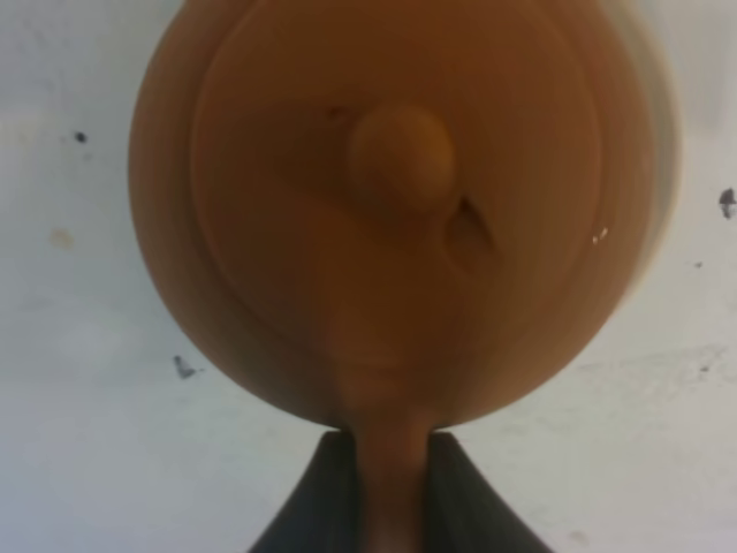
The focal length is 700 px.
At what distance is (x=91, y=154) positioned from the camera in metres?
0.18

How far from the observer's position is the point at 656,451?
0.20m

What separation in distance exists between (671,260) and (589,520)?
0.259 ft

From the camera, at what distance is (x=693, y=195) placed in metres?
0.17

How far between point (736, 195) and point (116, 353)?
17.1 centimetres

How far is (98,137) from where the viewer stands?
18.4 centimetres

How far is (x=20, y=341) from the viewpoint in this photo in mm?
204

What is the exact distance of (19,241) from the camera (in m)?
0.20

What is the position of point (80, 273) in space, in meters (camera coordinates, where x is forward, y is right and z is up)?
(0.196, -0.080, 0.000)

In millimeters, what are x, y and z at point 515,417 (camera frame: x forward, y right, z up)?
(197, 41, -41)

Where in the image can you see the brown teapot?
(390, 206)

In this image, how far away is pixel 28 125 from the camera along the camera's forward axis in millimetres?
184

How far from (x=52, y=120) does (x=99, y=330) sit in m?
0.06

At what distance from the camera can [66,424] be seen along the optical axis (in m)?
0.21
